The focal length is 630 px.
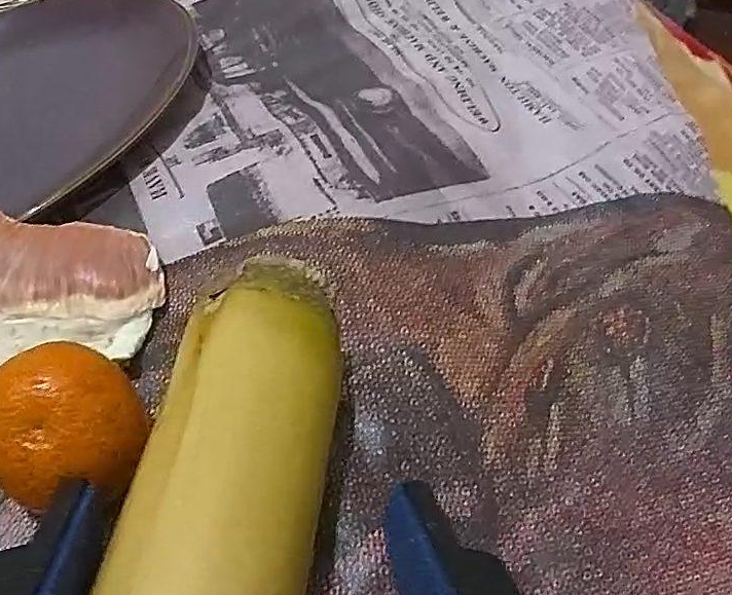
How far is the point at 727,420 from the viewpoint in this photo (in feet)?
0.504

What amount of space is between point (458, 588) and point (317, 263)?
0.337 feet

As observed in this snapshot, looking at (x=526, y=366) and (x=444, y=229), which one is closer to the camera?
(x=526, y=366)

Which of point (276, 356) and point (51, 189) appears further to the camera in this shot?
point (51, 189)

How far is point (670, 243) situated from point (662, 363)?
5.0 cm

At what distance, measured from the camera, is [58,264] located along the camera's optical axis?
0.149m

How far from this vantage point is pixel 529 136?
229mm

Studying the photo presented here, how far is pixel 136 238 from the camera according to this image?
0.544 ft

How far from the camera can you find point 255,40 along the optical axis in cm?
25.1

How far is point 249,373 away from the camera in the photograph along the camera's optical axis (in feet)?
0.373

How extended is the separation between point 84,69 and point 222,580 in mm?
233

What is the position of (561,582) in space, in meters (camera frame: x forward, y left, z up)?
(0.126, -0.046, -0.061)

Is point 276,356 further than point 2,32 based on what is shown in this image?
No

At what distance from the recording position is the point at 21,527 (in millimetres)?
117

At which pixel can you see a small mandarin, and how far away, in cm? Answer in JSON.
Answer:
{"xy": [60, 422], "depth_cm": 10.9}

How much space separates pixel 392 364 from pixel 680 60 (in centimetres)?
26.9

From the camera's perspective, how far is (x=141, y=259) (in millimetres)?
162

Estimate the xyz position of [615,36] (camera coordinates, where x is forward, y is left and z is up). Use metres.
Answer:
(0.280, -0.128, 0.128)
